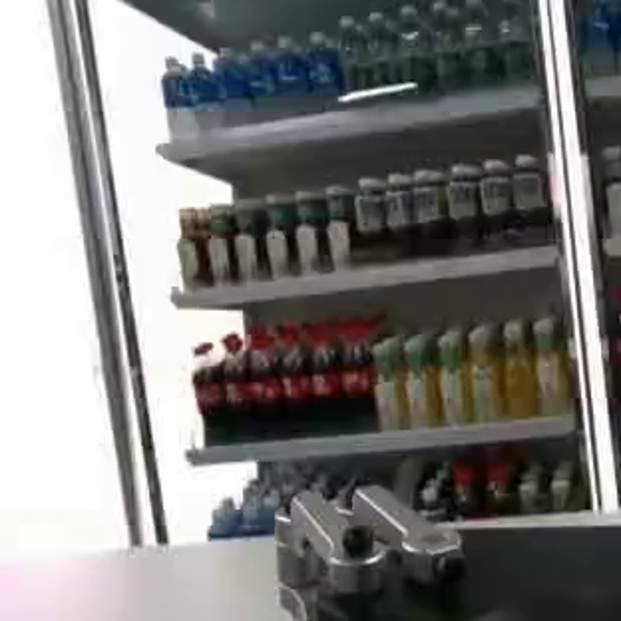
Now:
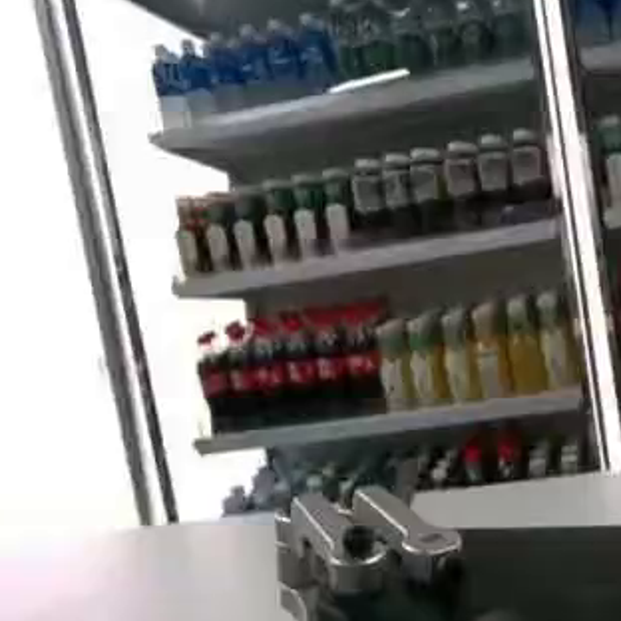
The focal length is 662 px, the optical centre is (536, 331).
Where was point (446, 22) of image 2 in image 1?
[455, 47]
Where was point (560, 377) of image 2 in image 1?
[553, 402]
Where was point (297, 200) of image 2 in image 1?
[300, 215]
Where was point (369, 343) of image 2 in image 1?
[365, 360]
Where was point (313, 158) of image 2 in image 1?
[318, 174]
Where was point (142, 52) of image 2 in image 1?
[153, 61]
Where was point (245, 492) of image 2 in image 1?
[235, 504]
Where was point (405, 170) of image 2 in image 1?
[407, 190]
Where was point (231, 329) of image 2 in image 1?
[229, 341]
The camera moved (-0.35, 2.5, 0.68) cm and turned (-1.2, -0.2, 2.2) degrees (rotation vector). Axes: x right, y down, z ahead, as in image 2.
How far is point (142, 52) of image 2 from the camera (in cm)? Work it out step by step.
In image 1: (153, 61)
Lens distortion: too large to triangulate
Depth ≈ 209.2 cm
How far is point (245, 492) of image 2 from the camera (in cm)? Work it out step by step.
In image 1: (235, 504)
Lens distortion: small
With the camera's turn undone = (235, 504) rotated by (1.2, 0.2, -2.2) degrees = (246, 500)
Parallax in y = 500 - 492 = 8 px, too small to triangulate
Depth ≈ 154.8 cm
